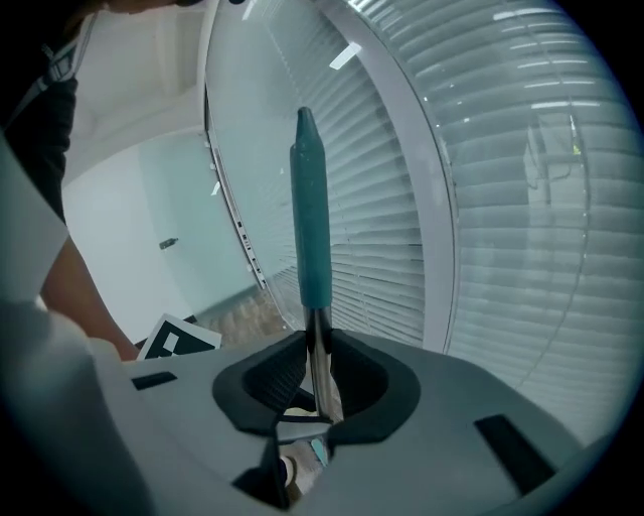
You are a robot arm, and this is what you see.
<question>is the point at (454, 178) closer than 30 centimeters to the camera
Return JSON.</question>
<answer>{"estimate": true}</answer>
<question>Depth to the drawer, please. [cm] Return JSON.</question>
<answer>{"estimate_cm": null}</answer>
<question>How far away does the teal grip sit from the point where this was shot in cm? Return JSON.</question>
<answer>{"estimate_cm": 8.4}</answer>
